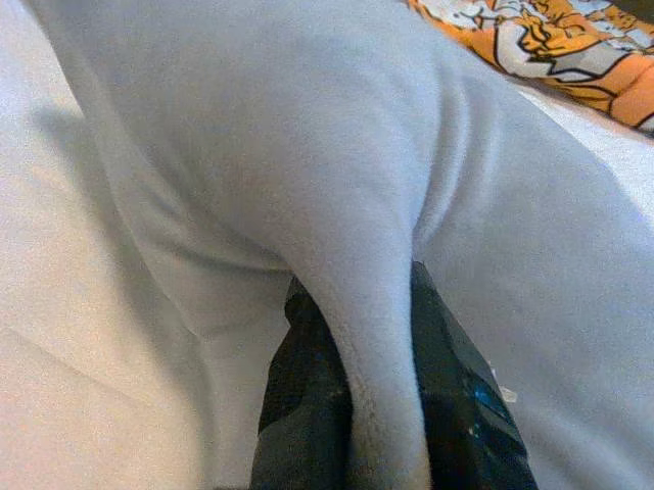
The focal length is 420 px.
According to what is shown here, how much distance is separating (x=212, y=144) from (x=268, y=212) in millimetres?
29

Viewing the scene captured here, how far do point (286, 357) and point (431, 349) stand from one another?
2.2 cm

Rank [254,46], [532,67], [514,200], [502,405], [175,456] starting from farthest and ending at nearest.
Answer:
[532,67] → [175,456] → [514,200] → [254,46] → [502,405]

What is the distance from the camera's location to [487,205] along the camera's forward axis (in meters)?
0.109

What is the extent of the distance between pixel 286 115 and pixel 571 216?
0.082m

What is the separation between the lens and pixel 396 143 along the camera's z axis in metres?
0.079

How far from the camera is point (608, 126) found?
1.854ft

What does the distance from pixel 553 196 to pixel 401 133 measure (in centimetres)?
5.6

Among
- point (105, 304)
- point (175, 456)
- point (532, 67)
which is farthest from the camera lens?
point (532, 67)

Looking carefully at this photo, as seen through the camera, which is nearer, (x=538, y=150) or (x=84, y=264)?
(x=538, y=150)

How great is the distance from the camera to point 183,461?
0.193 m

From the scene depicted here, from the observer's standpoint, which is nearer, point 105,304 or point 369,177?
point 369,177

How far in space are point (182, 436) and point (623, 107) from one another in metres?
0.683

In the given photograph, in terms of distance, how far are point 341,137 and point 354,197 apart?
0.043ft

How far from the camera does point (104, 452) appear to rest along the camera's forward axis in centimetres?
18.9

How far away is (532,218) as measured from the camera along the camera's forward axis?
0.360ft

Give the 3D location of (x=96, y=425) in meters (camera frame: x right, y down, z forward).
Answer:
(-0.109, 0.084, 0.196)

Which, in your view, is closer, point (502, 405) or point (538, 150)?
point (502, 405)

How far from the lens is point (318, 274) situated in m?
0.064

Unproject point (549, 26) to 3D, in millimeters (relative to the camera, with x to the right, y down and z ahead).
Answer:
(333, -336, 621)

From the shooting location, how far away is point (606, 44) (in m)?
0.582

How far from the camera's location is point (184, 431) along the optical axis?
0.660 feet

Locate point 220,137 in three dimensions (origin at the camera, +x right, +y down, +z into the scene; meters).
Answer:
(-0.022, -0.023, 0.085)
